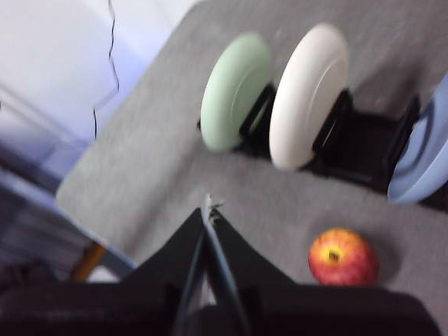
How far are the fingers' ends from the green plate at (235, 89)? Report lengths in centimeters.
39.7 centimeters
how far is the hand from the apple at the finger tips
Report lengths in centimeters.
30.2 centimeters
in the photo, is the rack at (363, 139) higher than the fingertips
yes
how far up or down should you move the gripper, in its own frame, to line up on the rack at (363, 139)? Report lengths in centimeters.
9.9 centimeters down
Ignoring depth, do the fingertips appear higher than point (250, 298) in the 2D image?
yes
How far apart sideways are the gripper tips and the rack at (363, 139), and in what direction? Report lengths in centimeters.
23.0 centimeters right
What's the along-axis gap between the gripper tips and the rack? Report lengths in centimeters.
36.7 centimeters
